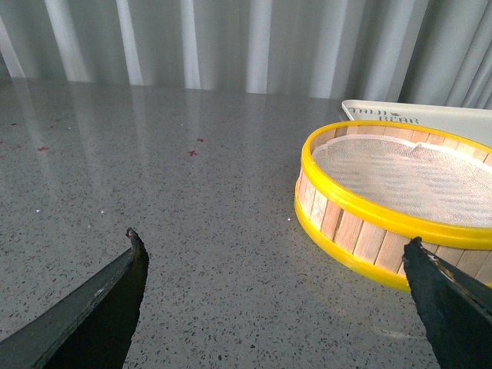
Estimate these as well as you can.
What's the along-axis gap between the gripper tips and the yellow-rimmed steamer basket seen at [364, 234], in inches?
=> Still 4.4 inches.
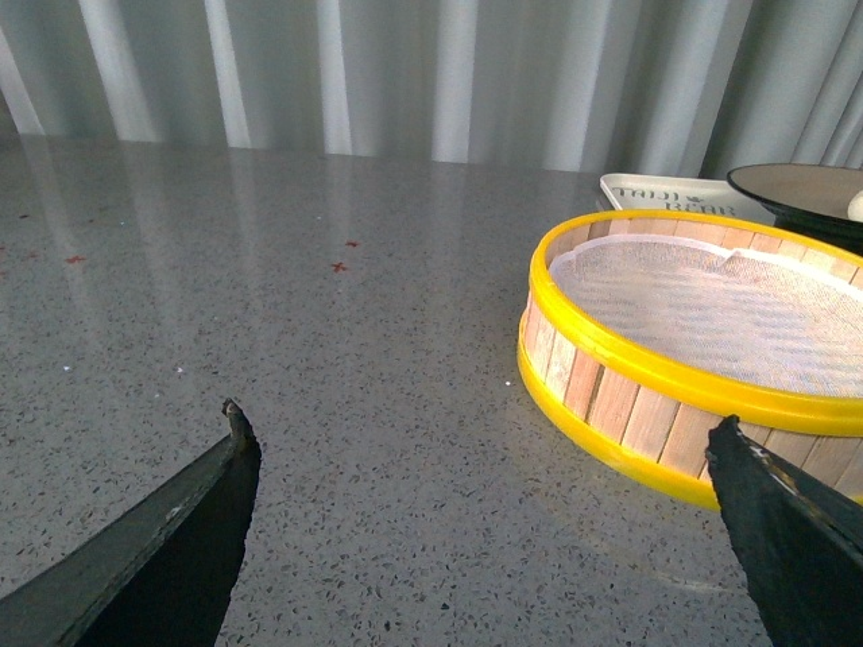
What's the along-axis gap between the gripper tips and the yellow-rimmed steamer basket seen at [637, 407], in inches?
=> Still 4.4 inches.
